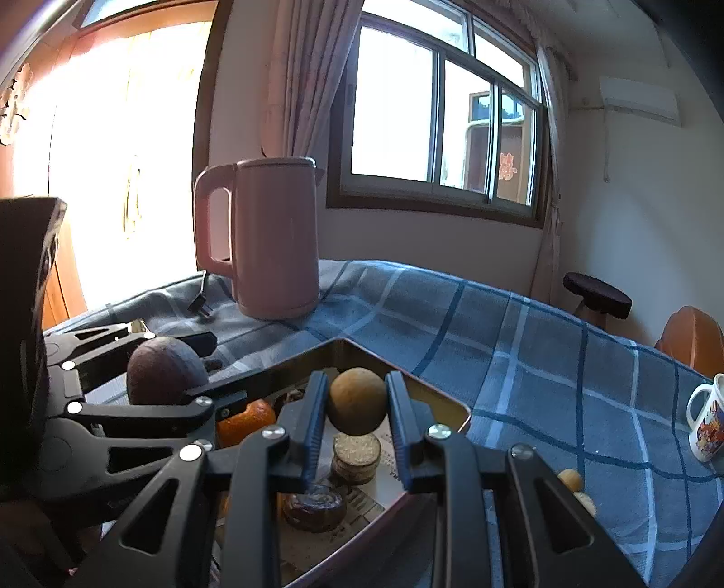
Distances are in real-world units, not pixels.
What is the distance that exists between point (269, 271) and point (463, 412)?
30.1cm

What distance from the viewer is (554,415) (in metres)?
0.224

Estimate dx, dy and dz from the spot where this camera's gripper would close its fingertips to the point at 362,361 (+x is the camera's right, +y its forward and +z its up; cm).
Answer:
(0.8, 13.0, -1.2)

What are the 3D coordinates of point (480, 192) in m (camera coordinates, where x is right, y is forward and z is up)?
(0.832, 1.566, 0.770)

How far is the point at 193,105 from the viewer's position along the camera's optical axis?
0.736m

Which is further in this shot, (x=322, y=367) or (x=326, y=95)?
(x=326, y=95)

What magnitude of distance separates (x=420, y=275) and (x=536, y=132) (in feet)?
7.345

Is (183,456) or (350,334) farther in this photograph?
(350,334)

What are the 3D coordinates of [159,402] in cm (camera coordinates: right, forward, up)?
(-8.9, 10.0, -4.3)

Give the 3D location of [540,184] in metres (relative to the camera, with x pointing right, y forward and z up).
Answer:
(1.547, 1.725, 1.035)

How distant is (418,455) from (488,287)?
0.379 meters

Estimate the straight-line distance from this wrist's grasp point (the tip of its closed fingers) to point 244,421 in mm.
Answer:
101

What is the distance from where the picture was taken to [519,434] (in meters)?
0.204

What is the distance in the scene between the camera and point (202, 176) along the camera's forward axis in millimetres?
313

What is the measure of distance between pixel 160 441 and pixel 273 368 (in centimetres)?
15.3

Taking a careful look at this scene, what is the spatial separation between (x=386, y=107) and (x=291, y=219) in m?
1.176

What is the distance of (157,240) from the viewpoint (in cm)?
92.4

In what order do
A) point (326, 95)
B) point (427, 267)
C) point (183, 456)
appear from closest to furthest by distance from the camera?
point (183, 456) → point (326, 95) → point (427, 267)

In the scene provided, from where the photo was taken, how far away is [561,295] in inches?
76.77

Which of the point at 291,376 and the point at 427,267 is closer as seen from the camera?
the point at 291,376

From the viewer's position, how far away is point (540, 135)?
153.1 cm

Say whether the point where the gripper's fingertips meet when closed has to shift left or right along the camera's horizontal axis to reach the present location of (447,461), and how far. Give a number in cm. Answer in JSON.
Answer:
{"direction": "right", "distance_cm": 2.5}

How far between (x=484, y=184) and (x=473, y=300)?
5.334 ft

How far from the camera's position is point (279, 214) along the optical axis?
34.7 centimetres

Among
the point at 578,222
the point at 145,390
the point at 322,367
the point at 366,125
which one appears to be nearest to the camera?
the point at 145,390

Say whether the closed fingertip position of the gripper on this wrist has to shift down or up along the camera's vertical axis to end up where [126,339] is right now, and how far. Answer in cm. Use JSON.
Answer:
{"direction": "up", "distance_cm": 1.8}

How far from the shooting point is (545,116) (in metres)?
1.427
